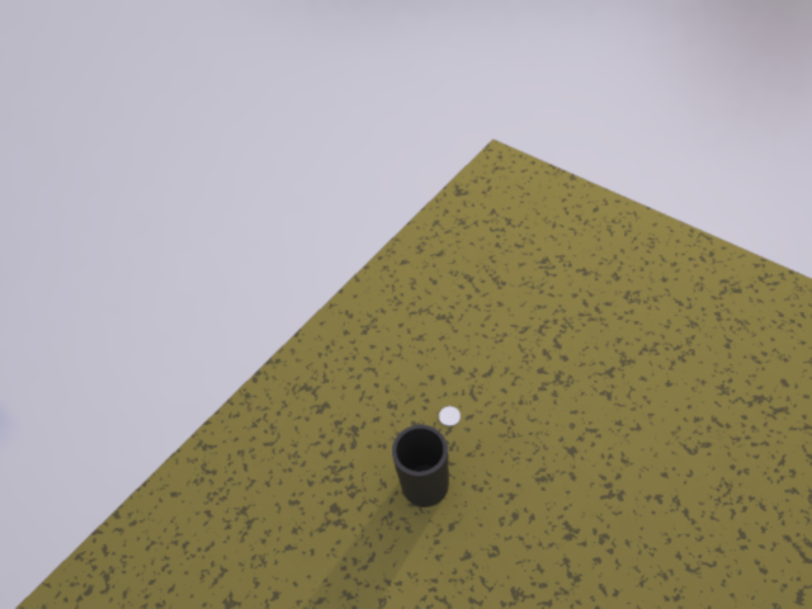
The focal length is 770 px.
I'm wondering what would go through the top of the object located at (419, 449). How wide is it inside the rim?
4.1 centimetres
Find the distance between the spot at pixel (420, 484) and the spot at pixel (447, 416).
10.9 centimetres
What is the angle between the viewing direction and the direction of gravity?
38°
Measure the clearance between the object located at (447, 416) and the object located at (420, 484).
4.2 centimetres
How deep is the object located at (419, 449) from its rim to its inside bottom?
6.9 centimetres
